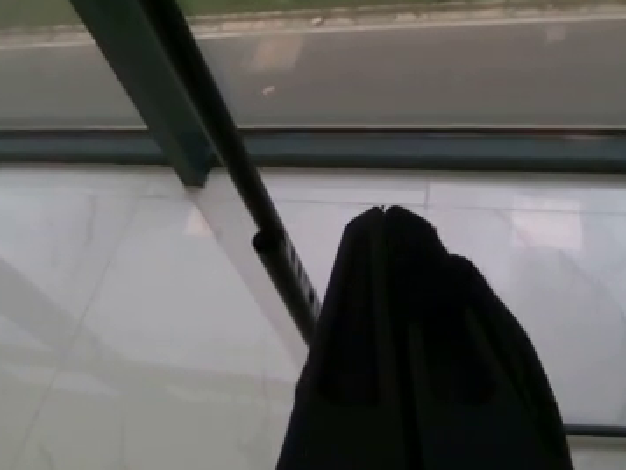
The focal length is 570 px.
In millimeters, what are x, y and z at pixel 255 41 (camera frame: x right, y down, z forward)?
(-122, -409, 1217)

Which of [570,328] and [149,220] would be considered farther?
[149,220]

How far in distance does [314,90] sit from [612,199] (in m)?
0.682

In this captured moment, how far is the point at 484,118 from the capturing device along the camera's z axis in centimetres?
125.8

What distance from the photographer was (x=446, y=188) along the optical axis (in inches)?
49.96

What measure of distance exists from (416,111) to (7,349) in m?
1.064

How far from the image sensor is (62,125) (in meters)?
1.573

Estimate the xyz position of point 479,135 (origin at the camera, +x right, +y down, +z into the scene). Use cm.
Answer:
(37.4, -22.2, 127.4)

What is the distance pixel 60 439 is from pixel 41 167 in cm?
75.2

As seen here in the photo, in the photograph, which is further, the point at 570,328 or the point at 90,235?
the point at 90,235

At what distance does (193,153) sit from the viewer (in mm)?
1378

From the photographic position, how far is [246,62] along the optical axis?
4.178 ft

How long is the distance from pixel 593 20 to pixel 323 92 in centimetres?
56.2

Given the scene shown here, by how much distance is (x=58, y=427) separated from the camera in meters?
1.182

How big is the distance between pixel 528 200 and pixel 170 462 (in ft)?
2.945

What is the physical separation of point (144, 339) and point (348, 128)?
2.173 ft

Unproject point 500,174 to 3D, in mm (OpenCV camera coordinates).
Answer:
(417, -134, 1259)

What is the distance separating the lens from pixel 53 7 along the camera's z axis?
1.231m

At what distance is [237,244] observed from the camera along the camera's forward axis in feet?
4.269

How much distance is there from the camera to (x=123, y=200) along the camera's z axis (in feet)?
4.734
